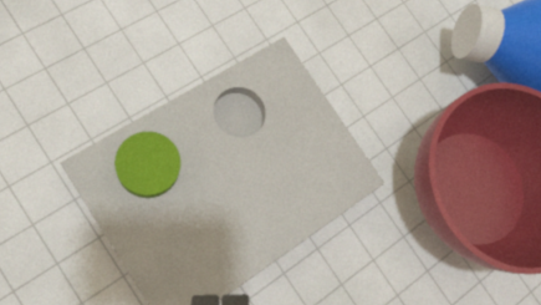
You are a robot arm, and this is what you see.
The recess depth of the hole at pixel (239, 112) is 1.0 centimetres.
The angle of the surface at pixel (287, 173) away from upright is 90°.
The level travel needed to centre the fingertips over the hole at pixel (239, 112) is 9.5 centimetres.
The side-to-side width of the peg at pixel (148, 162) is 3.0 centimetres.
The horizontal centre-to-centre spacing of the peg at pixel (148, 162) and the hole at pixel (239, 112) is 5.4 centimetres.
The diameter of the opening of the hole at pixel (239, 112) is 2.7 centimetres.
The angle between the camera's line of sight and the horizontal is 72°.
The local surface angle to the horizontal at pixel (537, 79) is 73°.
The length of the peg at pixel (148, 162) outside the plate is 1.1 centimetres.
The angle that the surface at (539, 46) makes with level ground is 45°.
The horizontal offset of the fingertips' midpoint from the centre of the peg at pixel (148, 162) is 6.6 centimetres.
